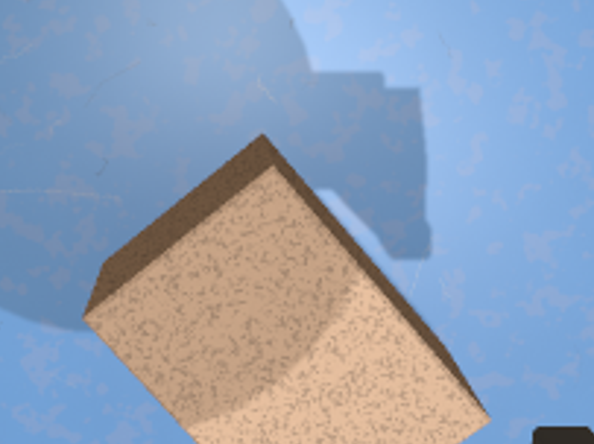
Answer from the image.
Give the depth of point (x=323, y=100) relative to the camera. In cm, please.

Maybe 15.9 centimetres.

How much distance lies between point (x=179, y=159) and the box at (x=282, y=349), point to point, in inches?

Around 1.8 inches, point to point.

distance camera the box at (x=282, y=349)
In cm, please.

The camera is 14.4 centimetres from the box at (x=282, y=349).

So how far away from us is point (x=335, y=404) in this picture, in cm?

Point (x=335, y=404) sits about 14.8 centimetres away.

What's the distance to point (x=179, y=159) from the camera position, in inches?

Estimated at 6.3 inches.

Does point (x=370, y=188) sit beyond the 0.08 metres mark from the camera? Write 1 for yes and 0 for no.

1

